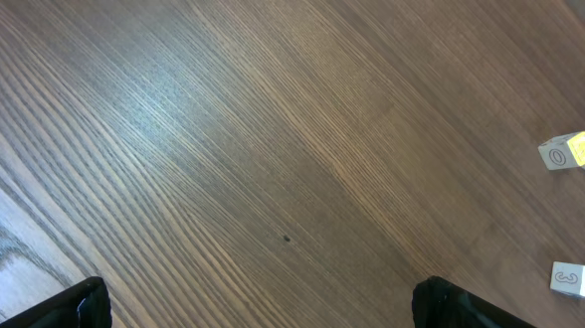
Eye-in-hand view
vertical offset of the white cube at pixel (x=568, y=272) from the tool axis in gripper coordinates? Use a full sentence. In the tool frame, the vertical correction needed to align with the white cube at pixel (x=568, y=272) is 16.1 centimetres down.
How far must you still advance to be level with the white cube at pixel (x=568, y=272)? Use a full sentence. Along where the gripper points, the separation between its tips and the white cube at pixel (x=568, y=272) is 18.6 centimetres.
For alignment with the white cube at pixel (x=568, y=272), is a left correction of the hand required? No.
